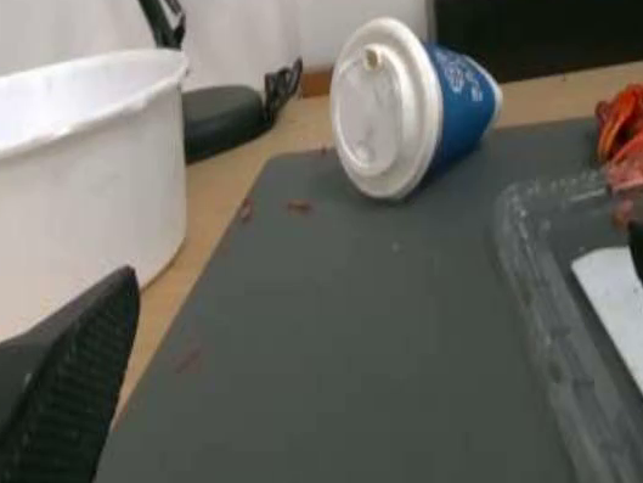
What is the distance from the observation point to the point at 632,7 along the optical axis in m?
0.573

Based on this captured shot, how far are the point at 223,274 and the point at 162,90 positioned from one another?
0.089 metres

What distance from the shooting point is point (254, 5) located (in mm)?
720

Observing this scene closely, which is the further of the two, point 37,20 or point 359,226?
point 37,20

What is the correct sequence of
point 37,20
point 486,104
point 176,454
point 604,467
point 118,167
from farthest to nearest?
point 37,20, point 486,104, point 118,167, point 176,454, point 604,467

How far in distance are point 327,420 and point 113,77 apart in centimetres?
32.0

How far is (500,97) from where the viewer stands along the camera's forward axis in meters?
0.443

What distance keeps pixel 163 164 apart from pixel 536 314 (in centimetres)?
22.2

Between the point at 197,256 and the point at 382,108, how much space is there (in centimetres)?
14.1

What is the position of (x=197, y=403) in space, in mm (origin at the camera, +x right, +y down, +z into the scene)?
(-55, 54, 265)

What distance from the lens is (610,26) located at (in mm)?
580

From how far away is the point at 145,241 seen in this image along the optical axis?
357mm

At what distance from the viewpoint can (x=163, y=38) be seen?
593 millimetres

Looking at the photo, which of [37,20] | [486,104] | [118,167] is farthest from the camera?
[37,20]

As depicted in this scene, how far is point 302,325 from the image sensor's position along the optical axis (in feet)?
0.987

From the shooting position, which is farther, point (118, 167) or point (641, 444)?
point (118, 167)

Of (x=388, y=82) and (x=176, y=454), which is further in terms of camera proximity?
(x=388, y=82)

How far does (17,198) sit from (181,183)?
0.117m

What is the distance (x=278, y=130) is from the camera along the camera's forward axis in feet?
1.978

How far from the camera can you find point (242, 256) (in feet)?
1.235

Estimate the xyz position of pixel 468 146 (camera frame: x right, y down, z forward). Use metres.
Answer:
(0.109, -0.053, 0.435)

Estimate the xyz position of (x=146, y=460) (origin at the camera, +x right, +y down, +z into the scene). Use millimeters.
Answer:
(-71, 66, 242)
